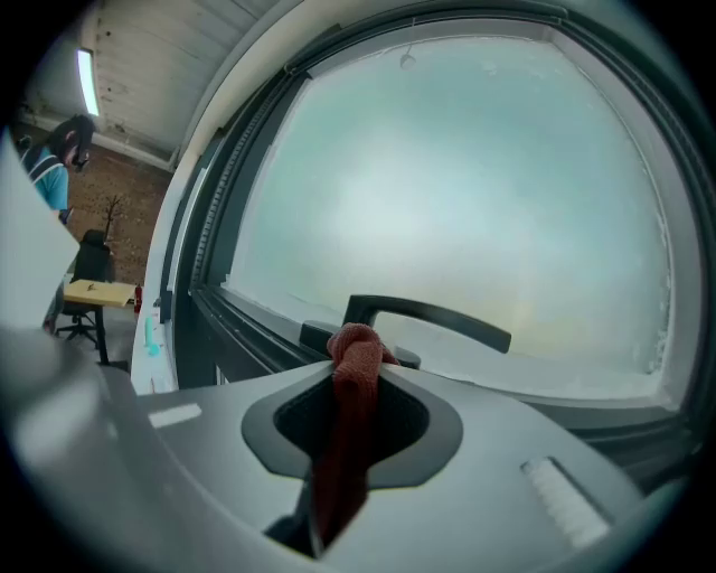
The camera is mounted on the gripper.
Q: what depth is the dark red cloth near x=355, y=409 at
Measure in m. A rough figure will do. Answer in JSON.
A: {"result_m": 0.08}
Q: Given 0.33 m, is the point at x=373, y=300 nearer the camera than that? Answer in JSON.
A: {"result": true}
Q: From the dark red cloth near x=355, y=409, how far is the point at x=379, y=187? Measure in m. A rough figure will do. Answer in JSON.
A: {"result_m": 0.21}
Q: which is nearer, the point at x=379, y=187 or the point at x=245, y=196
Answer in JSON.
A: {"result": "point at x=379, y=187"}
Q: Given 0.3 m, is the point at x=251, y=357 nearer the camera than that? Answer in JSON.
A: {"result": true}
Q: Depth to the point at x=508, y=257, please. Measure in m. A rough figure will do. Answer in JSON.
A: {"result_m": 0.12}
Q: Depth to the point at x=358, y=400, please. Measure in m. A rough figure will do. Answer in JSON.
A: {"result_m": 0.08}
